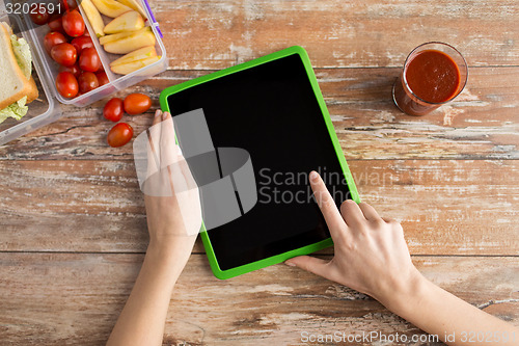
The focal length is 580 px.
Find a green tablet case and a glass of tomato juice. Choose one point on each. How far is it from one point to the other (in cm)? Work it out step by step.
Green tablet case: at (332, 137), depth ≈ 68.2 cm
Glass of tomato juice: at (430, 78), depth ≈ 65.9 cm
Difference in the image plane ≈ 12.7 cm
Depth difference = 68.2 − 65.9 = 2.3 cm
Straight-line distance = √(difference in the image plane² + depth difference²) = √(12.7² + 2.3²) = 12.9 cm
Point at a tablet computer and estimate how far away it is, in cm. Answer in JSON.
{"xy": [276, 156], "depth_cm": 68.4}
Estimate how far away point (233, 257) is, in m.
0.68
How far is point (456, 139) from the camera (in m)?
0.70
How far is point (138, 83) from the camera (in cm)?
72.1
